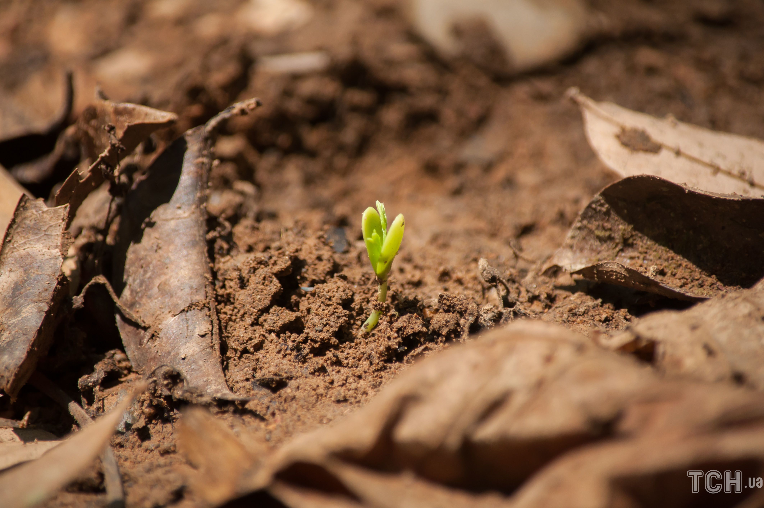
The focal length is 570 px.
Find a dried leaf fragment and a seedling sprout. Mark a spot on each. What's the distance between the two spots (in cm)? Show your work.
Dried leaf fragment: at (173, 265), depth ≈ 12.5 cm
Seedling sprout: at (380, 250), depth ≈ 11.8 cm
Gap in the image plane ≈ 4.5 cm
Depth gap = 12.5 − 11.8 = 0.7 cm
Total distance = √(gap in the image plane² + depth gap²) = √(4.5² + 0.7²) = 4.6 cm
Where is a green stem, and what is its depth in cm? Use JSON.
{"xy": [377, 313], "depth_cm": 12.0}
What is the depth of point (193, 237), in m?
0.13
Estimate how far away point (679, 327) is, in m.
0.09
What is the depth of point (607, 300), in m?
0.12
